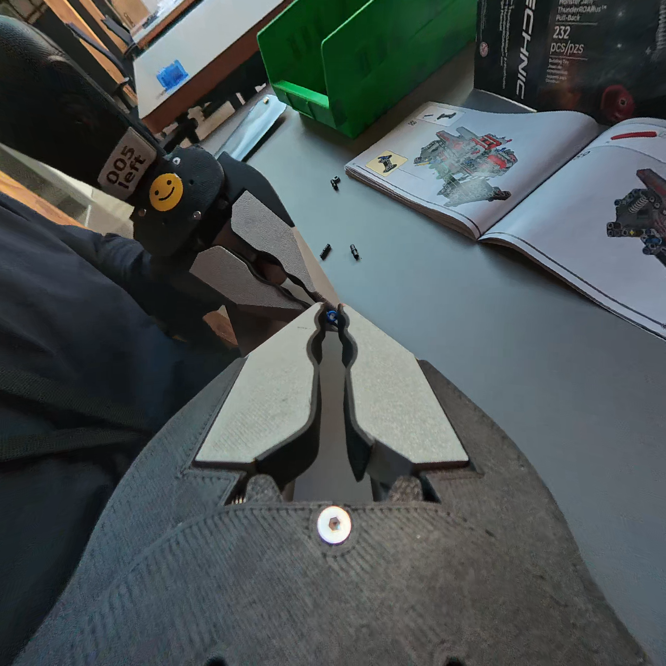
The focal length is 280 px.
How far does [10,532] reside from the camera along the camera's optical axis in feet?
0.451

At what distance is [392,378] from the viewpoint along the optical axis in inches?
3.46

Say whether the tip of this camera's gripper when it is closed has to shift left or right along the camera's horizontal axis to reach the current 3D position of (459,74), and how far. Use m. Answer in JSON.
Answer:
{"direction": "right", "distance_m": 0.152}

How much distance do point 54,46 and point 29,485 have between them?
0.673ft

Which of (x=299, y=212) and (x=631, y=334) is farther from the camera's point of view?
(x=299, y=212)

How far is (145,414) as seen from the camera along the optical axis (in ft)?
0.689

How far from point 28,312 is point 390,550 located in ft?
0.889

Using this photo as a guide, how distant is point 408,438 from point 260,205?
157 mm

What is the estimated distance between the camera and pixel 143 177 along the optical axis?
7.08 inches

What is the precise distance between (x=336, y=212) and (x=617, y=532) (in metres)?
0.321

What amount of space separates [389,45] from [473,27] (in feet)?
0.426

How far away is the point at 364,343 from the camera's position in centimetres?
10.3

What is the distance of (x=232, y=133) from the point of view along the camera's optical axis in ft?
1.711

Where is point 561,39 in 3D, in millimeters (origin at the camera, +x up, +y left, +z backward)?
(222, -173, -212)

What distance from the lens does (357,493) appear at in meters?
0.181

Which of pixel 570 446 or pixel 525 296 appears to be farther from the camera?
pixel 525 296

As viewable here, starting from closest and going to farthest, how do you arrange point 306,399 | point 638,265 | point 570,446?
point 306,399 → point 570,446 → point 638,265

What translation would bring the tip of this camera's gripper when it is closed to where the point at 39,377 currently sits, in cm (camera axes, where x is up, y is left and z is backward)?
(-4.2, 18.6, -2.4)

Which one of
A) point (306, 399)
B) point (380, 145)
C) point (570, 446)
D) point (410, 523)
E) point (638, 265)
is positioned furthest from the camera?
point (380, 145)

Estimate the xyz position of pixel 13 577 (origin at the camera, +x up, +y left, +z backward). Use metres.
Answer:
(-0.116, 0.151, -0.132)

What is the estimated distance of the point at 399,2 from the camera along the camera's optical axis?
286 millimetres

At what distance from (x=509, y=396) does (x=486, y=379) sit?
1.6 cm

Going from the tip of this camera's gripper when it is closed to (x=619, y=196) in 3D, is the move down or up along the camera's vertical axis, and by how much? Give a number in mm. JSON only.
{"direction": "up", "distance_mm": 75}

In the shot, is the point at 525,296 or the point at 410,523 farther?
the point at 525,296

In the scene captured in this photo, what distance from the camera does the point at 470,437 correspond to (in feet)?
0.229

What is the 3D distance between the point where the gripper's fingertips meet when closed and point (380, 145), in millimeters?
277

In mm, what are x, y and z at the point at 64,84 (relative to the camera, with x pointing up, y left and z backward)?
(102, 110, -114)
